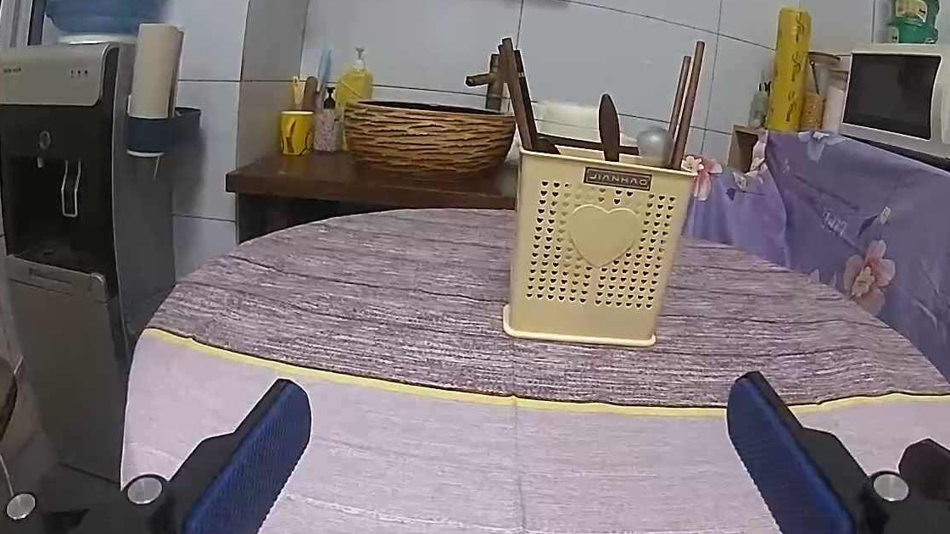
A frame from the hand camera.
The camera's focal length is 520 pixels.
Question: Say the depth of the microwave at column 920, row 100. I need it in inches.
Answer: ~33.3 in

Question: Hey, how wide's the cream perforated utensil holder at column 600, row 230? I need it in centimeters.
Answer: ~13.4 cm

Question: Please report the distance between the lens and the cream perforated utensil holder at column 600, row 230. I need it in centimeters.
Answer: ~40.6 cm

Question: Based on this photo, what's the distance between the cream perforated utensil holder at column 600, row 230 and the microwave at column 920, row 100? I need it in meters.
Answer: ~0.955 m

